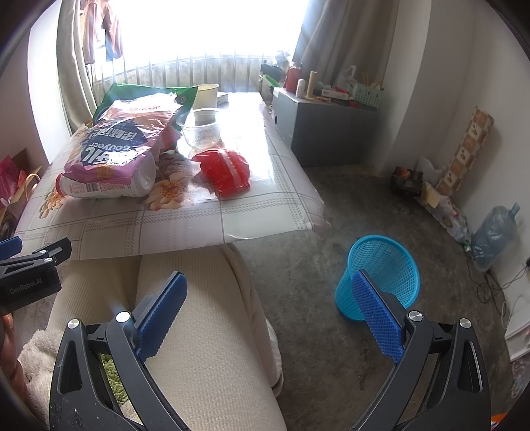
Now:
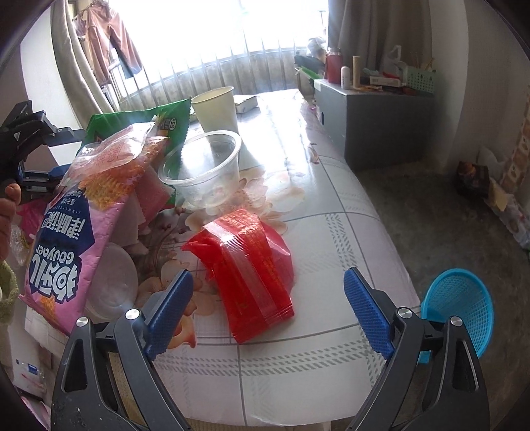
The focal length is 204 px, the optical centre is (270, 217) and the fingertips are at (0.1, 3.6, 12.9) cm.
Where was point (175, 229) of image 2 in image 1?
[177, 159]
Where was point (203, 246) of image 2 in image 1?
[204, 156]
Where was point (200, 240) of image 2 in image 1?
[202, 154]
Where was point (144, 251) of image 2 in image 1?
[156, 168]
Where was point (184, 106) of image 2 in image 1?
[192, 90]
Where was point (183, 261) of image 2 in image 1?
[185, 171]
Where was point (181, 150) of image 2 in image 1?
[187, 114]
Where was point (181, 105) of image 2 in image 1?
[190, 90]
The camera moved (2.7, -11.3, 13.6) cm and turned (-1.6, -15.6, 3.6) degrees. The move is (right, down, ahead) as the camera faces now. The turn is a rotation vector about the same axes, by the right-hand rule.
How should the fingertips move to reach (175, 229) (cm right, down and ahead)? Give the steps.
Match in image 1: (177, 159)
Lens distortion: too large to triangulate
Depth by eye ≈ 20.0 cm
Right of the camera ≈ -10.1 cm
Down from the camera ≈ 1.2 cm
From the fingertips = (right, down, depth) − fingertips = (-10.1, 1.2, 20.0) − (0.1, 3.6, 12.9) = (-10.2, -2.4, 7.1) cm
Would the fingertips close on that exact spot? no
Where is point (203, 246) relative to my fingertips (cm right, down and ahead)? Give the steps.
Match in image 1: (204, 156)
Lens distortion: too large to triangulate
Depth by eye ≈ 13.4 cm
Right of the camera ≈ -4.6 cm
Down from the camera ≈ 2.0 cm
From the fingertips = (right, down, depth) − fingertips = (-4.6, 2.0, 13.4) − (0.1, 3.6, 12.9) = (-4.7, -1.6, 0.5) cm
Would the fingertips close on that exact spot? maybe
